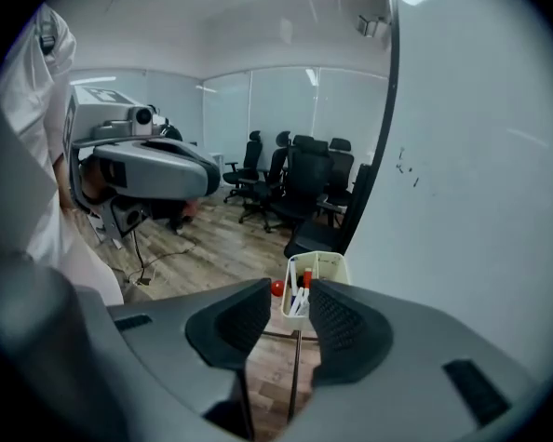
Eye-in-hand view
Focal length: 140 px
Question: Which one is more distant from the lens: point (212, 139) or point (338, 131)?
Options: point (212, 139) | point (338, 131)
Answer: point (212, 139)

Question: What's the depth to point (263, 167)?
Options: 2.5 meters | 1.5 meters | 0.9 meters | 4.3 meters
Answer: 2.5 meters

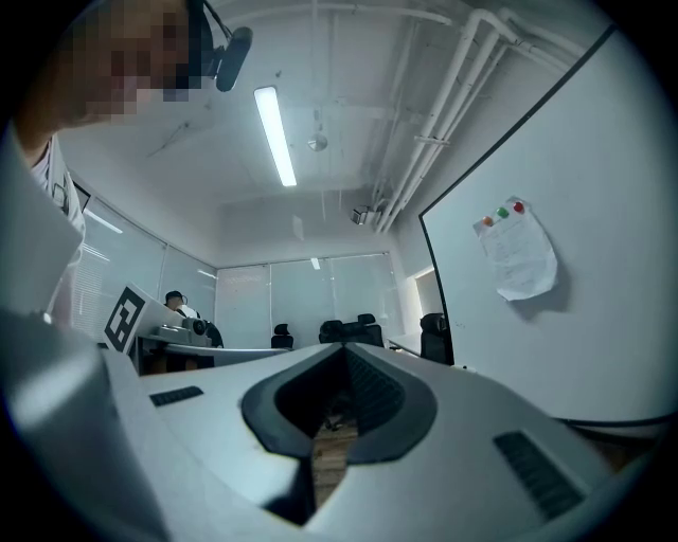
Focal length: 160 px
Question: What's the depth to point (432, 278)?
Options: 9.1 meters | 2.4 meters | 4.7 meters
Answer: 2.4 meters

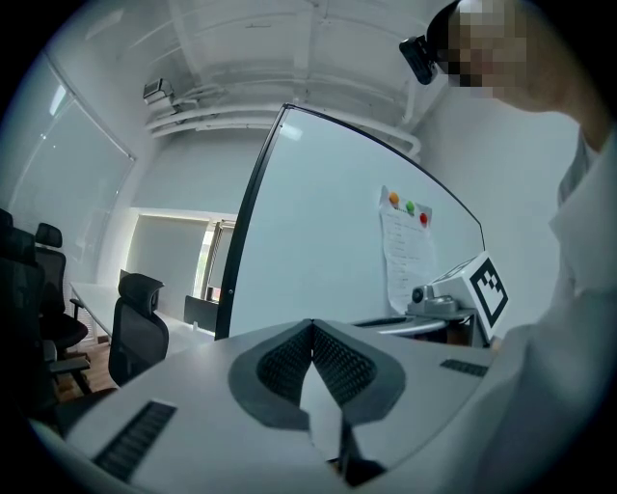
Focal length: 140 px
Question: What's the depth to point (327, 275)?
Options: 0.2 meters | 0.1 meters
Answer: 0.2 meters

